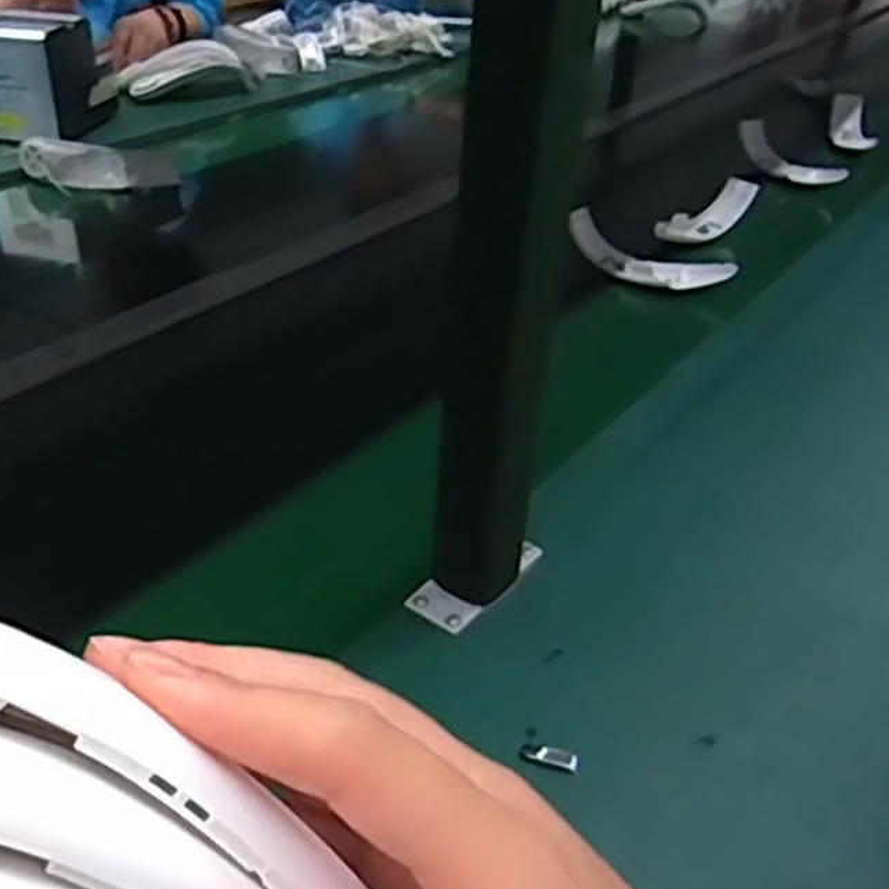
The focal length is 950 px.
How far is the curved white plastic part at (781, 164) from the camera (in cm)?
129.5
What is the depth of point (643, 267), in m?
0.989
